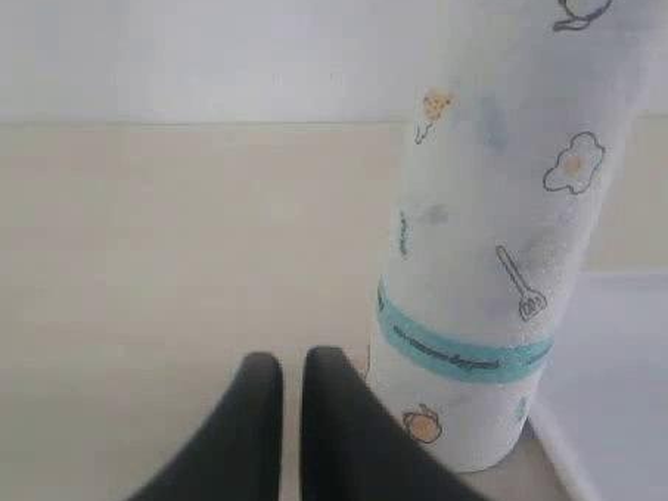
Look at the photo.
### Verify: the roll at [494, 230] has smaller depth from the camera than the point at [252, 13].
yep

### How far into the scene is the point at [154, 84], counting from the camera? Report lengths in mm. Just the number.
643

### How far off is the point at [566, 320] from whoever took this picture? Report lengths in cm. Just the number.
45.3

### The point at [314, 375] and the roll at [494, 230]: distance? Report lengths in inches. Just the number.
7.1

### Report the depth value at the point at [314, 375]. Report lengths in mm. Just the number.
106

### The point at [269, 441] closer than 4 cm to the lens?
nope

